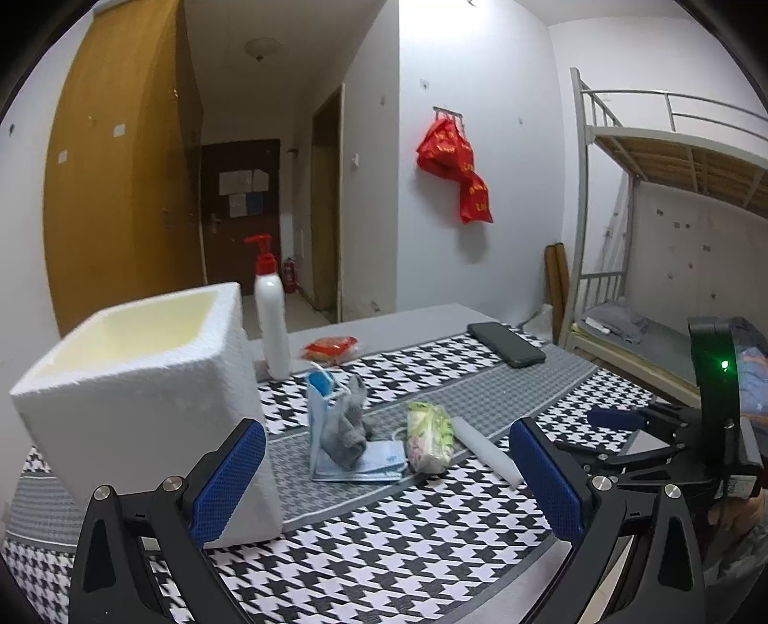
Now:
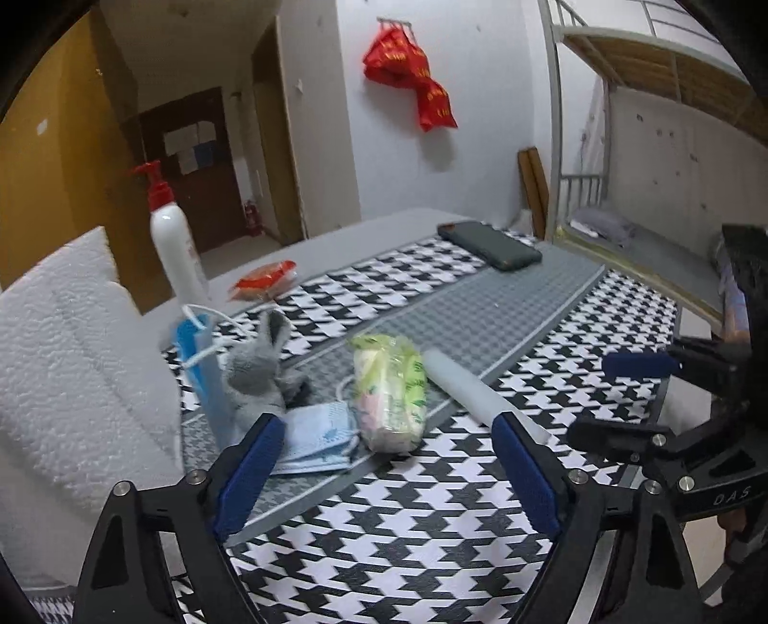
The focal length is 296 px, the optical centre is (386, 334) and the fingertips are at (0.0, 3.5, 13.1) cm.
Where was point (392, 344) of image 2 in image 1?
[435, 409]
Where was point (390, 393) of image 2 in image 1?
[433, 437]
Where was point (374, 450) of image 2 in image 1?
[418, 471]
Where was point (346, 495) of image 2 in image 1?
[397, 496]
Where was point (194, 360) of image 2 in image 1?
[325, 399]
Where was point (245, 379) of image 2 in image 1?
[351, 415]
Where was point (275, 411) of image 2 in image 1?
[363, 438]
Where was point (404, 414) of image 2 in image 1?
[441, 449]
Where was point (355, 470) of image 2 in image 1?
[403, 483]
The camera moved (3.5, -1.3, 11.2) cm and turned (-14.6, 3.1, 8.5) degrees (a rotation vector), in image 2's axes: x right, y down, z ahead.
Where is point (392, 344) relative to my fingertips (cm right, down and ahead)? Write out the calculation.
Match in image 1: (435, 409)
Lens distortion: too large to triangulate
Depth by eye ~ 19.4 cm
Right of the camera = (x - centre x) * depth / focal length = (392 - 386) * 19.4 / 296 = 0.4 cm
Down from the camera = (y - centre y) * depth / focal length = (344 - 334) * 19.4 / 296 = 0.7 cm
Offset = (right, down, depth) - fingertips = (0.4, 0.7, 19.4) - (0.0, 3.5, 13.1) = (0.4, -2.8, 6.3) cm
Would the fingertips close on that exact spot? no
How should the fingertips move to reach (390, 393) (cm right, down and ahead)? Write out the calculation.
Match in image 1: (433, 437)
Lens distortion: too large to triangulate
Depth by eye ~ 16.3 cm
Right of the camera = (x - centre x) * depth / focal length = (390 - 386) * 16.3 / 296 = 0.2 cm
Down from the camera = (y - centre y) * depth / focal length = (393 - 334) * 16.3 / 296 = 3.2 cm
Offset = (right, down, depth) - fingertips = (0.2, 3.2, 16.3) - (0.0, 3.5, 13.1) = (0.2, -0.3, 3.2) cm
Would the fingertips close on that exact spot? no
